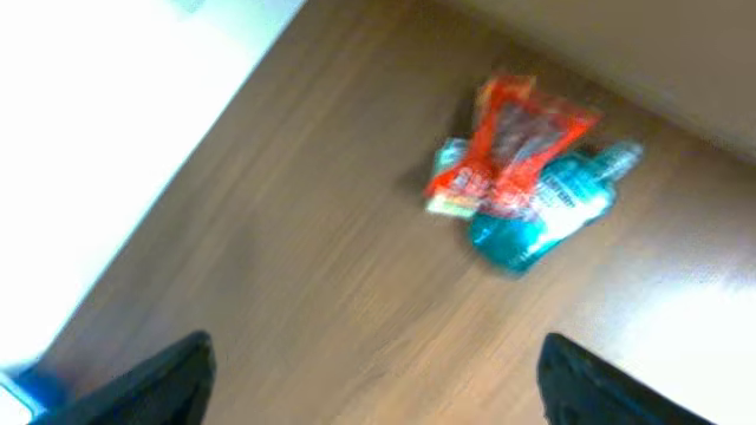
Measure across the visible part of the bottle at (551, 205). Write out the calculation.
Real size ≈ 20.6 cm
Edges: (483, 255), (637, 144)
Apparent size = √((637 − 483)² + (255 − 144)²) = 190 px
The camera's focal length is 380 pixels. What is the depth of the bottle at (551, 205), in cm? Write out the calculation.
Distance from the camera = focal length × real size / apparent size = 380 × 20.6 / 190 = 41.2 cm
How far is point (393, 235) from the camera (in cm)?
47.1
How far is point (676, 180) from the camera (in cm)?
39.8
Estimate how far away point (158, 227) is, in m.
0.576
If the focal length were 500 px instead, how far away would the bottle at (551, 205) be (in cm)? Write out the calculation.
Distance from the camera = focal length × real size / apparent size = 500 × 20.6 / 190 = 54.2 cm
